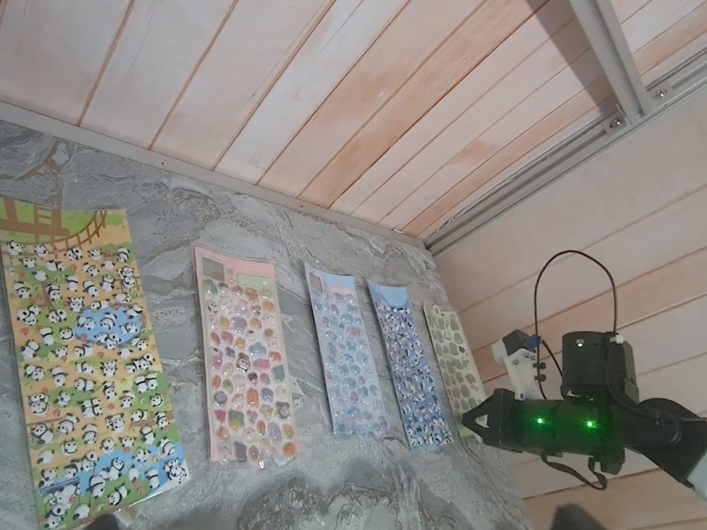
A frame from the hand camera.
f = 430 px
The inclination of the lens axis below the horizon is 33°.
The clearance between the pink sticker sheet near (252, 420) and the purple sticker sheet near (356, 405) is 2.4 inches.
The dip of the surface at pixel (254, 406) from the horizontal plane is 2°.
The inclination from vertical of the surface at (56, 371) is 83°.
